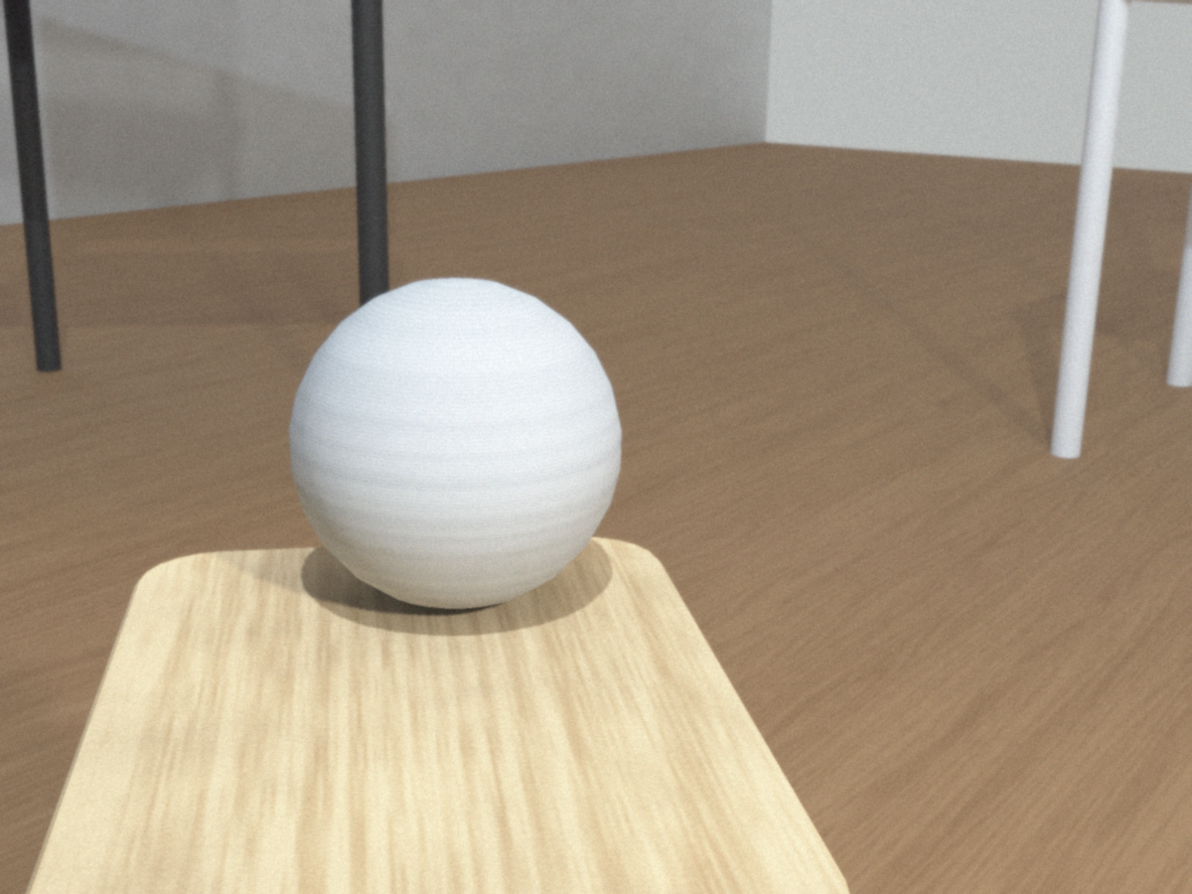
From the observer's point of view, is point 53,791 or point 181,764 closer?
point 181,764

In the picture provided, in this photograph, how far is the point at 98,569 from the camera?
3.658 feet

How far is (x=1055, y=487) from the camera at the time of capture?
1353 mm

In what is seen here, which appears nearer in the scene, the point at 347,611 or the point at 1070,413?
the point at 347,611

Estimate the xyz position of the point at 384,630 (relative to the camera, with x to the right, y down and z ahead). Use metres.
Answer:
(-0.042, 0.036, 0.292)

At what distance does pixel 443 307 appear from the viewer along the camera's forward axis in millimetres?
278

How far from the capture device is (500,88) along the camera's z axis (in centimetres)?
393.9

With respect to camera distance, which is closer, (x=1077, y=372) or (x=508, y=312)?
(x=508, y=312)

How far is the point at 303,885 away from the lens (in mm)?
206

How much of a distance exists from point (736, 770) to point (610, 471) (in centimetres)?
7.1

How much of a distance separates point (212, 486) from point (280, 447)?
130 mm

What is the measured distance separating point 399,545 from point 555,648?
0.037 meters

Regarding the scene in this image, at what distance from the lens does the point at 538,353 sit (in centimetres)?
27.7

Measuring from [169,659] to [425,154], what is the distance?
358.5 cm

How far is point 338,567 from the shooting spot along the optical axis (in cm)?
32.4

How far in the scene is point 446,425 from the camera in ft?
0.874

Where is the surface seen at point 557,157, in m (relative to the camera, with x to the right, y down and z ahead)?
(-0.108, -0.821, 4.187)
